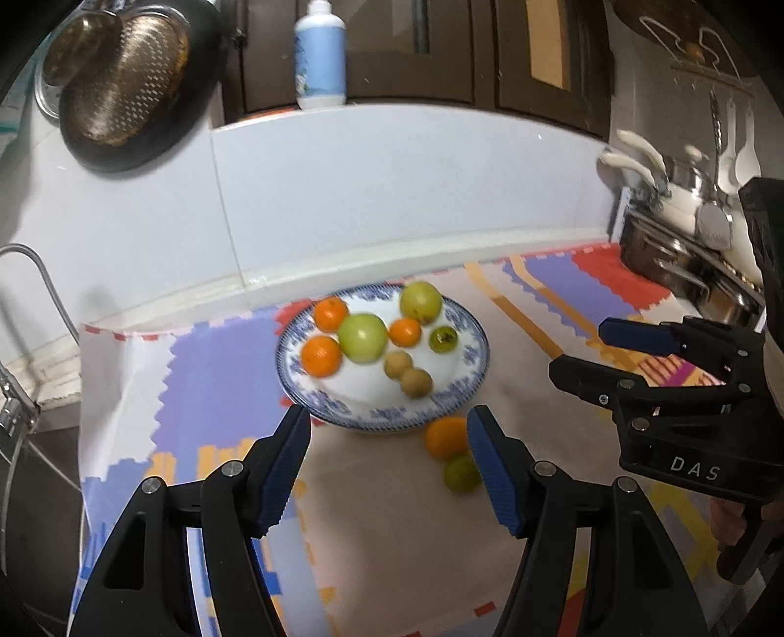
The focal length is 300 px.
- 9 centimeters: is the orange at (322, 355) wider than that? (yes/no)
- No.
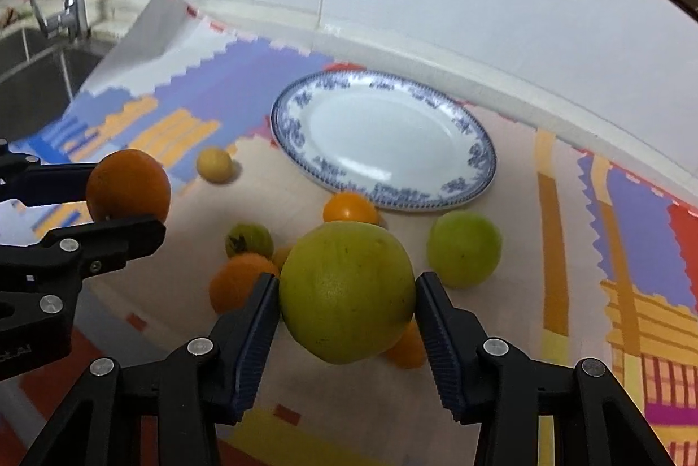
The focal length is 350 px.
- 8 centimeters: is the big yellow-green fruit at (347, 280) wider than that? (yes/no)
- No.
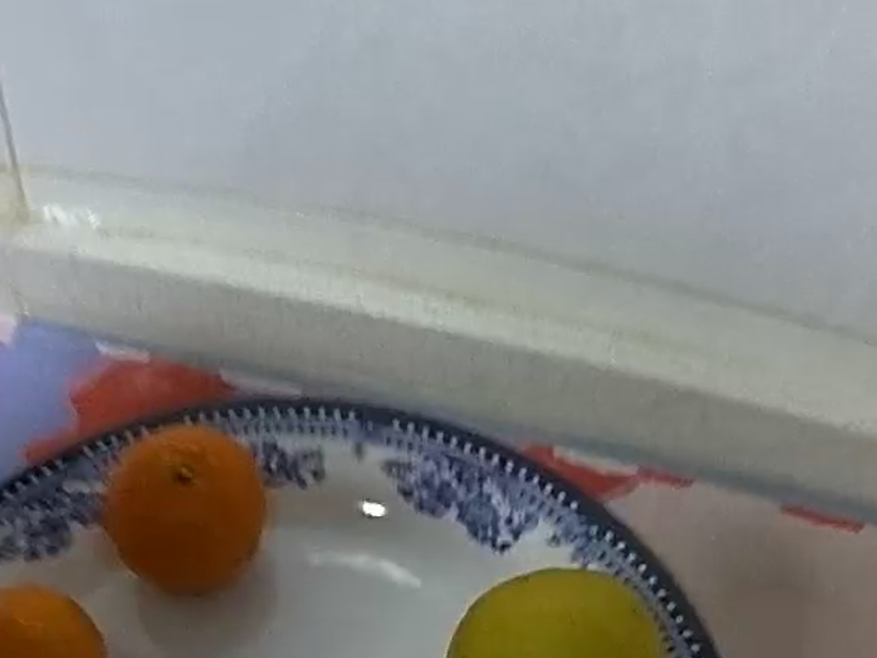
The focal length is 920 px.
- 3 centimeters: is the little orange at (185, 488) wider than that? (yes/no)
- Yes.
